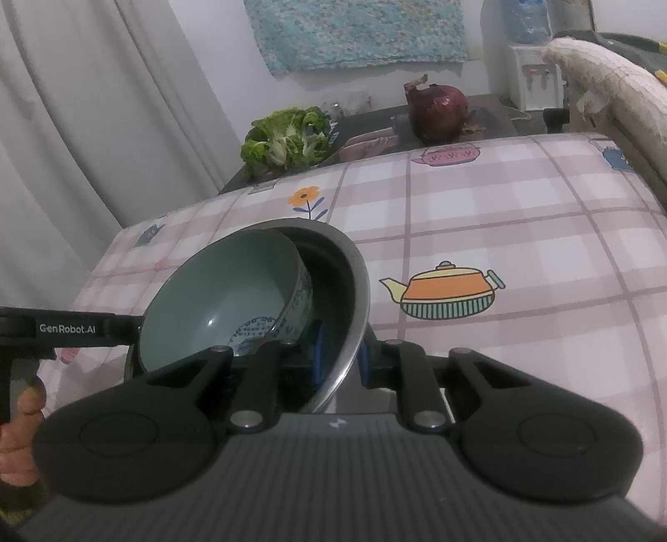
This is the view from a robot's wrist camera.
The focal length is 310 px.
| real distance the lettuce at pixel 287,141 to the green ceramic bowl at pixel 224,292 | 36.2 cm |
| range offset the dark red cabbage at pixel 437,108 behind the green ceramic bowl at pixel 224,292 | 17.9 cm |
| measured depth of the lettuce at pixel 287,141 | 49.3 cm |
| the spot at 507,299 camera range | 16.3 cm |
